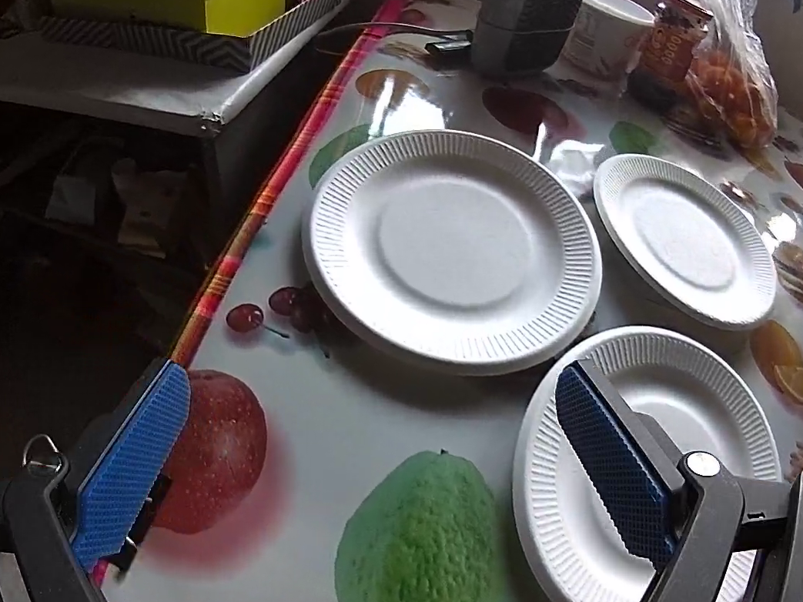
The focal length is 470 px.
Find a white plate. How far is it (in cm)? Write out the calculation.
Location: (441, 242)
Endpoints: (313, 201), (596, 301)
Apparent size = √((596 - 313)² + (301 - 201)²) = 300 px
Real size ≈ 17.1 cm
Distance from the camera = focal length × real size / apparent size = 470 × 17.1 / 300 = 26.8 cm
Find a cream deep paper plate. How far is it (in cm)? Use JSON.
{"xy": [689, 242], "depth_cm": 29.7}
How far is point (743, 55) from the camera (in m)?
0.418
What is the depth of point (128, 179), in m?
0.592
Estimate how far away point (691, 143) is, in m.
0.417
